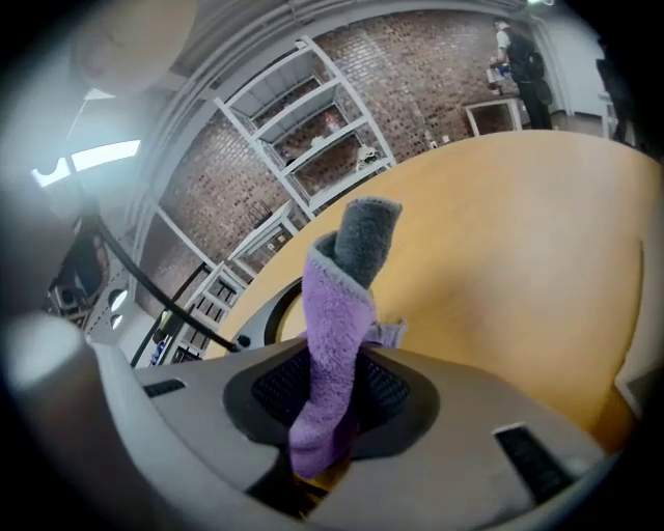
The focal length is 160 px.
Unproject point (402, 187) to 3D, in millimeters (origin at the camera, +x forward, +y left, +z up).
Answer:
(299, -146, 157)

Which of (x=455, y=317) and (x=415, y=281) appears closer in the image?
(x=455, y=317)

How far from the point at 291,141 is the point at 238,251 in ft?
4.760

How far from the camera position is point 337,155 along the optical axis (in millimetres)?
1728

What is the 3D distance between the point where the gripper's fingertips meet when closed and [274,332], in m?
0.114

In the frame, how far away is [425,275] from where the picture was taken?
0.441 ft

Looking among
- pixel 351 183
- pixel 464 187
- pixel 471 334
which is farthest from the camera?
pixel 351 183

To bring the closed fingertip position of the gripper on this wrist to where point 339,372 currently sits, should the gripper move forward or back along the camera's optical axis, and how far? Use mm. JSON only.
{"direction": "back", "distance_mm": 27}

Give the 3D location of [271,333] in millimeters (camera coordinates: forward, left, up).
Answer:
(181, 80, -94)

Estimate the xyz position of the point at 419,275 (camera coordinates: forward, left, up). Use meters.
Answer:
(0.139, -0.083, -0.014)

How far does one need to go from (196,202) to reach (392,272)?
2.963m

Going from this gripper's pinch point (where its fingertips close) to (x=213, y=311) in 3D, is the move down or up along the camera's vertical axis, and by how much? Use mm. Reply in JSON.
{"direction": "down", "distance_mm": 848}

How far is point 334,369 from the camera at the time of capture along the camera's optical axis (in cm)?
7.9

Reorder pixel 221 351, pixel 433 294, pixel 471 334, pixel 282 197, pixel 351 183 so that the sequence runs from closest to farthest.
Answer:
pixel 471 334 → pixel 433 294 → pixel 221 351 → pixel 351 183 → pixel 282 197

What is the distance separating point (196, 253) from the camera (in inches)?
90.80

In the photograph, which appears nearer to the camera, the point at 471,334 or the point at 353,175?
the point at 471,334

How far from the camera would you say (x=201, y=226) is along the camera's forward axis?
2.134 meters

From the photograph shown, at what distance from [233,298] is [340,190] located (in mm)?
2791

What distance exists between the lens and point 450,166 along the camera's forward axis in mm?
246

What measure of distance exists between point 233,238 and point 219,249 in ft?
1.409

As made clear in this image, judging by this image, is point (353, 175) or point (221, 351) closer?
point (221, 351)

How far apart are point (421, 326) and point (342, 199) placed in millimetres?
444

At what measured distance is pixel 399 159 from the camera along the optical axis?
1747 millimetres

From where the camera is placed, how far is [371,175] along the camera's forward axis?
1.867 meters

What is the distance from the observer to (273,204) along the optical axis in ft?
6.756

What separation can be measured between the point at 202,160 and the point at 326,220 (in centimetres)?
250.7

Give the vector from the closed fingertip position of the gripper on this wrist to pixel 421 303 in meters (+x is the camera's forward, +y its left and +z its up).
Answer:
(0.012, -0.081, 0.017)
